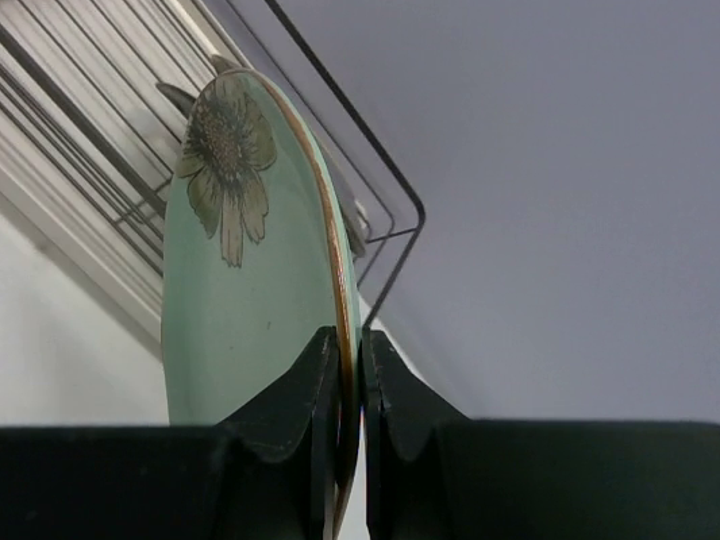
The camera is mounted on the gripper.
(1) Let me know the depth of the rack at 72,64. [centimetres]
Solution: 44.8
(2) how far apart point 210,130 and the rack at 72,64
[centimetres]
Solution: 33.0
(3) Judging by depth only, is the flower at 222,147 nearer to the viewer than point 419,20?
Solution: Yes
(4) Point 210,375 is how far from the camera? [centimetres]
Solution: 25.4
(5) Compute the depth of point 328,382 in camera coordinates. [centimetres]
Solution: 10.6
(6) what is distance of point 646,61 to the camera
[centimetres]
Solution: 41.7
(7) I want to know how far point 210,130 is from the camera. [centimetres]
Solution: 20.7
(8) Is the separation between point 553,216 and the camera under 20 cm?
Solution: No
